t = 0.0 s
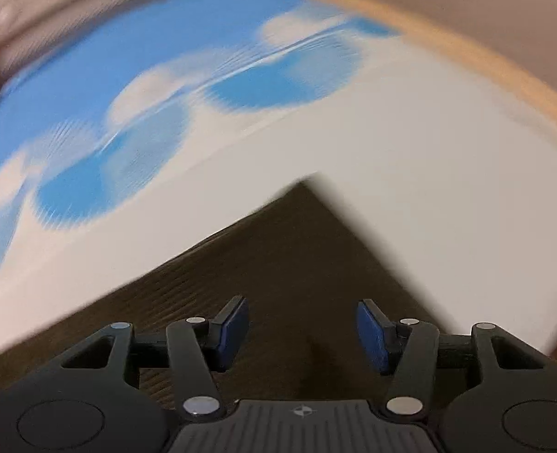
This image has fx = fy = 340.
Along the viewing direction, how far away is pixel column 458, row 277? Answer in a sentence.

The depth at pixel column 458, row 277 is 25.4 cm.

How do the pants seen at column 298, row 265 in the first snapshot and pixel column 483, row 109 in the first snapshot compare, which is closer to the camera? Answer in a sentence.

Comparing the pants seen at column 298, row 265 in the first snapshot and pixel column 483, row 109 in the first snapshot, the smaller distance from the camera belongs to the pants seen at column 298, row 265 in the first snapshot.

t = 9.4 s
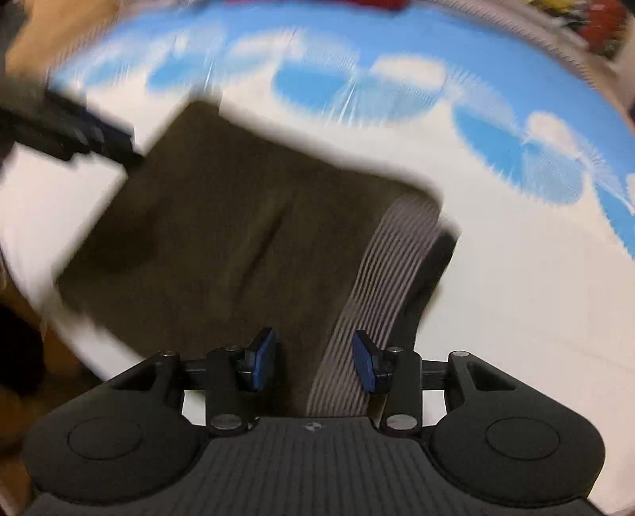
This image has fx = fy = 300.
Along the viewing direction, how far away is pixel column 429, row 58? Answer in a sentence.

The distance from the camera to pixel column 429, row 58 is 44.4 cm.

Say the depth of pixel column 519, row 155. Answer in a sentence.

In camera coordinates, pixel column 519, row 155 has a depth of 33.4 cm.

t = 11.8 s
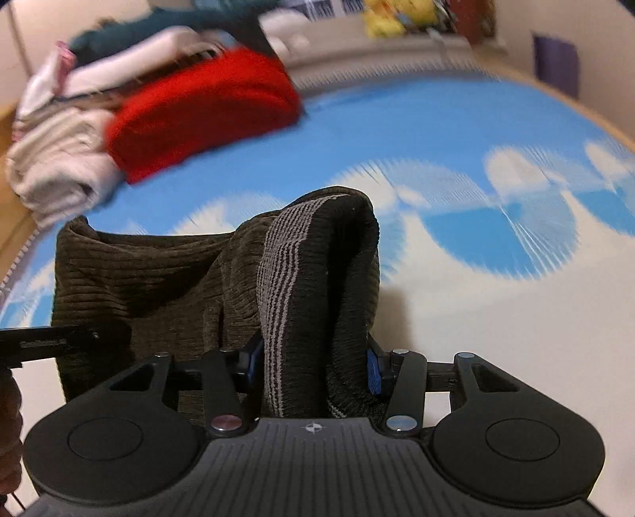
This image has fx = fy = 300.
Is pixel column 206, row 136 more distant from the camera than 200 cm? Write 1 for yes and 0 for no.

0

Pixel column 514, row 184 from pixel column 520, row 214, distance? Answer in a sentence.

Between pixel column 514, row 184 and pixel column 520, row 214, the distance is 8.1 cm.

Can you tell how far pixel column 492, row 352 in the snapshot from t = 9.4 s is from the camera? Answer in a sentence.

Pixel column 492, row 352 in the snapshot from t = 9.4 s has a depth from the camera of 22.5 cm.

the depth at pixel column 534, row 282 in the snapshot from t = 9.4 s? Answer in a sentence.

The camera is separated from pixel column 534, row 282 in the snapshot from t = 9.4 s by 25.3 cm.

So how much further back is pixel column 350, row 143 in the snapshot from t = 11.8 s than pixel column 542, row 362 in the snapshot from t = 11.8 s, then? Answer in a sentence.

Taking pixel column 542, row 362 in the snapshot from t = 11.8 s as the reference, pixel column 350, row 143 in the snapshot from t = 11.8 s is farther away by 37.2 cm.

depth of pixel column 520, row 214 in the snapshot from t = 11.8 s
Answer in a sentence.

The depth at pixel column 520, row 214 in the snapshot from t = 11.8 s is 35.0 cm.

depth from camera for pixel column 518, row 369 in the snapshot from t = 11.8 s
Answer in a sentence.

Judging by eye, pixel column 518, row 369 in the snapshot from t = 11.8 s is 22.5 cm from the camera.

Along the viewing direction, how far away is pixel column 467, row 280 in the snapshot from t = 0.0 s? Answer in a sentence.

Seen from the camera, pixel column 467, row 280 in the snapshot from t = 0.0 s lies at a depth of 25.1 cm.

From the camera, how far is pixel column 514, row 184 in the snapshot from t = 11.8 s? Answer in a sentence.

Pixel column 514, row 184 in the snapshot from t = 11.8 s appears at a camera distance of 39.3 cm.

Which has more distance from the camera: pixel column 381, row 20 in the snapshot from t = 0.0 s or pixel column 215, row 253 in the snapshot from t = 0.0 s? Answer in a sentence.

Between pixel column 215, row 253 in the snapshot from t = 0.0 s and pixel column 381, row 20 in the snapshot from t = 0.0 s, the one lying at greater depth is pixel column 381, row 20 in the snapshot from t = 0.0 s.

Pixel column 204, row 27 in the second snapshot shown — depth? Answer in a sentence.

Pixel column 204, row 27 in the second snapshot shown has a depth from the camera of 51.8 cm.

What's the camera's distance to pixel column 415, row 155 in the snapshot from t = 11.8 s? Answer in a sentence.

Pixel column 415, row 155 in the snapshot from t = 11.8 s is at a depth of 50.8 cm.

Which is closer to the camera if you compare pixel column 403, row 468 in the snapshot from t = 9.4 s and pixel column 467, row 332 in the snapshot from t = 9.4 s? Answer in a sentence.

Comparing how far pixel column 403, row 468 in the snapshot from t = 9.4 s and pixel column 467, row 332 in the snapshot from t = 9.4 s are from the camera, the nearer is pixel column 403, row 468 in the snapshot from t = 9.4 s.

